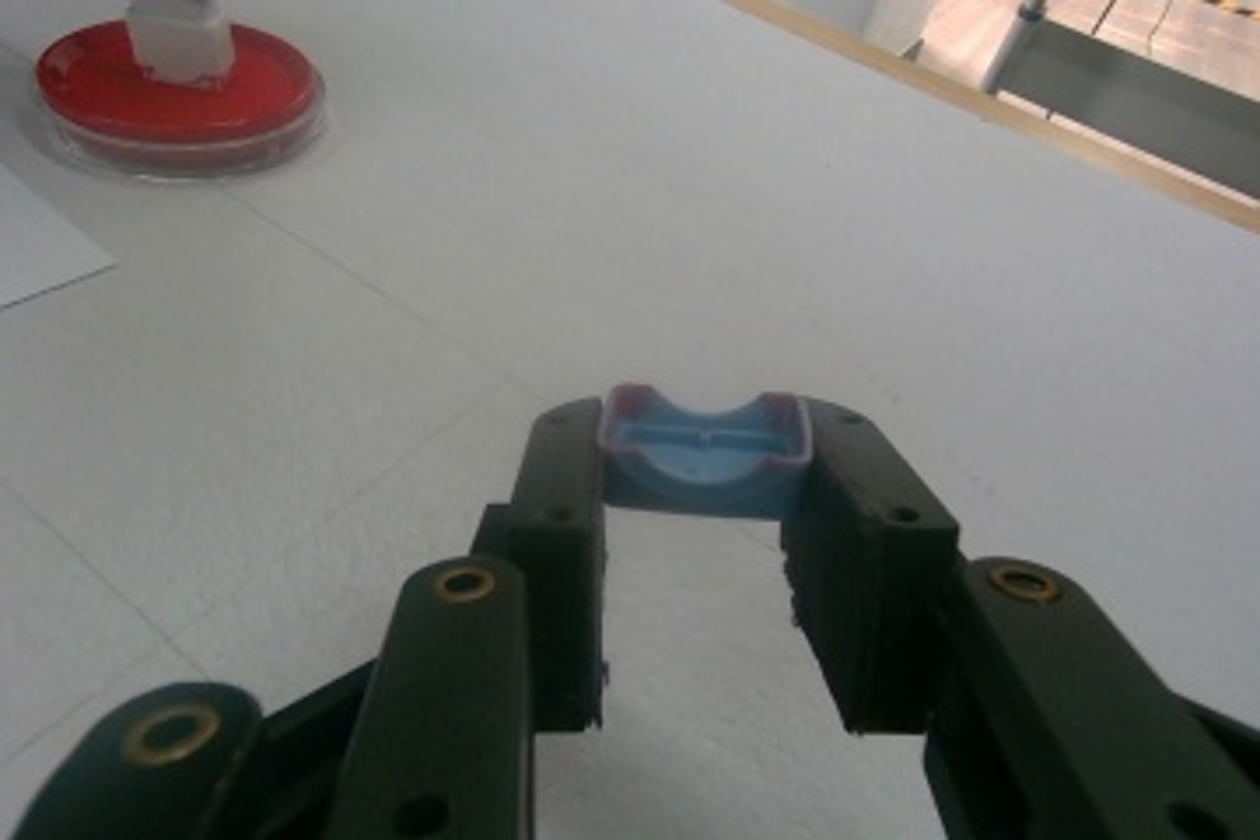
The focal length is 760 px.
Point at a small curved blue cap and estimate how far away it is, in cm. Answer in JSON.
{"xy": [705, 453], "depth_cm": 8.1}
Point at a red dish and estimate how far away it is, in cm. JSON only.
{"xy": [169, 96], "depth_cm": 22.5}
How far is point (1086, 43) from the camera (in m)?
1.378
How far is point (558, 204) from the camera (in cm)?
24.9
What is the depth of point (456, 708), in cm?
5.1
